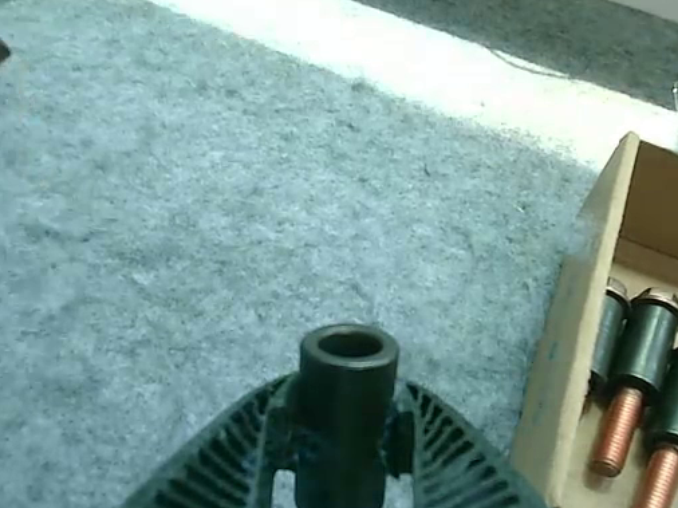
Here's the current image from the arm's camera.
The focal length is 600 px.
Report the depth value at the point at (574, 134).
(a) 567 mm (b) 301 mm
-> b
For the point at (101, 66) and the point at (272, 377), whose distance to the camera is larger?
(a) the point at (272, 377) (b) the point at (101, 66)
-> b
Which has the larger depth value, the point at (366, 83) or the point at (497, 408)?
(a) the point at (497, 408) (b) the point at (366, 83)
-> b
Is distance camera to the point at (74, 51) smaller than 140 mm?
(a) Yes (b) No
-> b
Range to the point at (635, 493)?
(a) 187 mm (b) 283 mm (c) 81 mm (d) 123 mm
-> a
